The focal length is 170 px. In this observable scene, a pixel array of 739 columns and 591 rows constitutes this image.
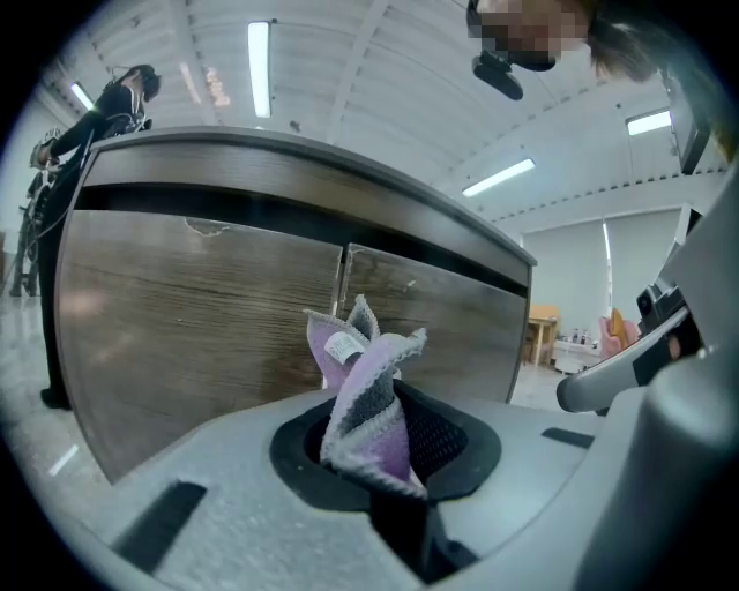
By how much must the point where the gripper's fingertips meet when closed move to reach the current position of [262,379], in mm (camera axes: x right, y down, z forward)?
(-109, 21, 19)

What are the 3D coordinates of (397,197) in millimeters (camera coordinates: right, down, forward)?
(21, -105, 174)

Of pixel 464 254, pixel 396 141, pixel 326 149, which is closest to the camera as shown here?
pixel 326 149

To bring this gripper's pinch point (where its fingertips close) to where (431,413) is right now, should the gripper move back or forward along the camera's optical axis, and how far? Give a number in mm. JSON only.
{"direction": "back", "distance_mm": 41}

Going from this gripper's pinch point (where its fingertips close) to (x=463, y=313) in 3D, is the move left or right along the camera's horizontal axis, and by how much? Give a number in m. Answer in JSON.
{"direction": "right", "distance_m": 0.108}

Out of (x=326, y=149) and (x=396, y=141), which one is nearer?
(x=326, y=149)

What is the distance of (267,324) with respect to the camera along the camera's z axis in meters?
0.13

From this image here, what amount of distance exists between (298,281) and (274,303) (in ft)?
0.09

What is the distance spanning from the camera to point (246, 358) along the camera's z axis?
12.4cm

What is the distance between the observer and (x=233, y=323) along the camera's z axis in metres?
0.12

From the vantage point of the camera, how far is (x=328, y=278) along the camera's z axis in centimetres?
15.3

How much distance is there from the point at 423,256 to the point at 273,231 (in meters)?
0.16

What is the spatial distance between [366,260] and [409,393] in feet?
0.40

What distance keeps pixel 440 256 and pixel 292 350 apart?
0.19m

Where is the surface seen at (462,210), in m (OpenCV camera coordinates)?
(0.110, -0.111, 0.203)

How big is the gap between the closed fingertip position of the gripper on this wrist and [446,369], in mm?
139

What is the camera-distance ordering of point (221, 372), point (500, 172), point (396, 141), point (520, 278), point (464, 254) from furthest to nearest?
point (396, 141)
point (500, 172)
point (520, 278)
point (464, 254)
point (221, 372)

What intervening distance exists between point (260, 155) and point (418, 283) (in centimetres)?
20.7

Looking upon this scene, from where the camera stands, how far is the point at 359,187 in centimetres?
15.7

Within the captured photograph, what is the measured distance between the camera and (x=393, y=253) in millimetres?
181

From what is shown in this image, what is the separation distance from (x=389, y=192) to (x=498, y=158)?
309.4 centimetres

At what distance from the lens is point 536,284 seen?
9.294 ft

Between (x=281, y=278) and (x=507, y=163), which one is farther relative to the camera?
(x=507, y=163)

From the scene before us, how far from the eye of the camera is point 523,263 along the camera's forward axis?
0.967 feet

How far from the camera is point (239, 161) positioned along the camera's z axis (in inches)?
4.36

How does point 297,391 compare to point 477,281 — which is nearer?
point 297,391

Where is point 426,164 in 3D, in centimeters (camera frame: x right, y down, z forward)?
(80.0, -215.6, 243.0)
